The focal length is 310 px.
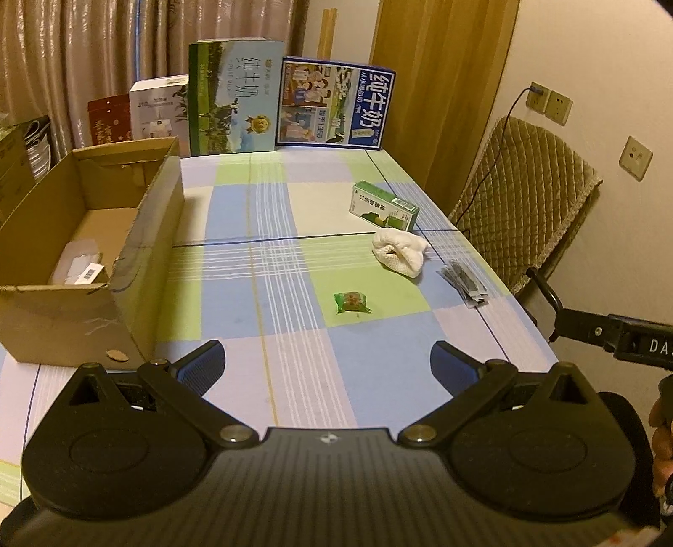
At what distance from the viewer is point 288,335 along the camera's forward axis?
353 mm

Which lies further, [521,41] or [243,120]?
[521,41]

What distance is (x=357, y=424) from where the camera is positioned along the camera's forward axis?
0.921 feet

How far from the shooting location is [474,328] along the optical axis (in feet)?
1.29

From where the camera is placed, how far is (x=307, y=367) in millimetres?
324

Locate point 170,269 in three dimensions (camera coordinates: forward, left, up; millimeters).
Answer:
(403, 222, -5)

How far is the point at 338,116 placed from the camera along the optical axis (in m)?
0.73

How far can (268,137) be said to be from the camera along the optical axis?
69.3cm

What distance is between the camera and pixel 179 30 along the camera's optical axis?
41.20 inches

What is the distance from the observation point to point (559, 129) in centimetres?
68.7

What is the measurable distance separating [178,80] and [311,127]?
1.149 ft

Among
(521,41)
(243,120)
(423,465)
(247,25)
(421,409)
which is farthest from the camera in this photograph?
(247,25)

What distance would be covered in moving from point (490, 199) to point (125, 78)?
5.649 ft

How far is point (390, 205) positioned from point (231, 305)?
0.30m

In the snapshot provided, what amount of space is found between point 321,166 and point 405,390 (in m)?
0.53

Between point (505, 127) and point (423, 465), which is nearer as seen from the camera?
point (423, 465)

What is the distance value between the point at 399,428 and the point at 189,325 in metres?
0.26

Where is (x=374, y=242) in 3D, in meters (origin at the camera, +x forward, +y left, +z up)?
(0.469, -0.069, 0.035)

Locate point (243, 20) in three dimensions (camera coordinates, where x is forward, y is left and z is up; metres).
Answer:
(1.130, 0.410, 1.183)

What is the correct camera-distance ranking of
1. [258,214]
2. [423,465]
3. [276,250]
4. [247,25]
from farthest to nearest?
[247,25]
[258,214]
[276,250]
[423,465]

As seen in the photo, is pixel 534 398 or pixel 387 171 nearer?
pixel 534 398

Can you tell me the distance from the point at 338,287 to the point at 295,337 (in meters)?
0.10

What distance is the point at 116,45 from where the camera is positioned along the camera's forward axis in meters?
0.96
